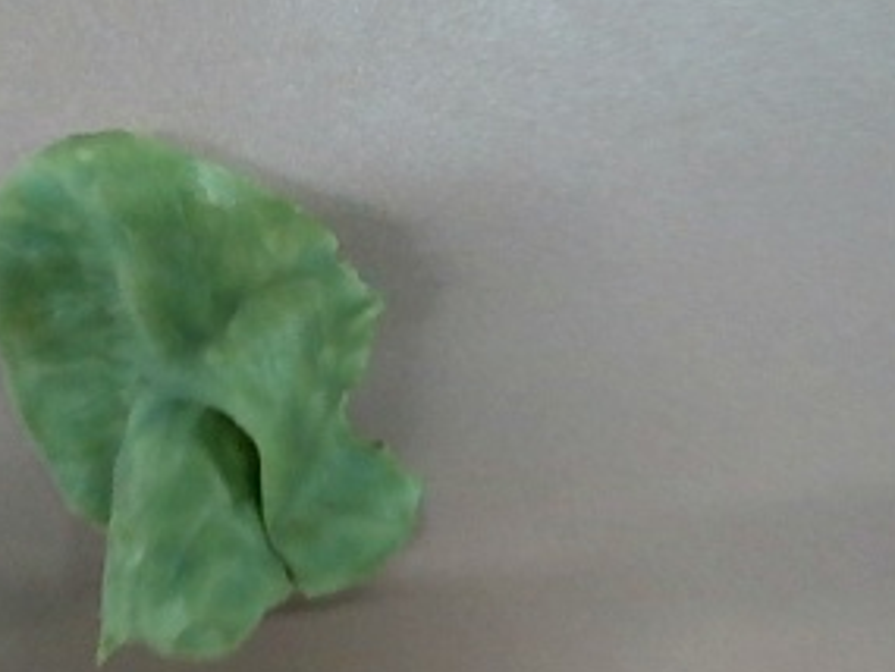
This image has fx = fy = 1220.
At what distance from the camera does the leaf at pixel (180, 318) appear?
24.9 centimetres from the camera.
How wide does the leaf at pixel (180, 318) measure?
Just about 7.9 centimetres.
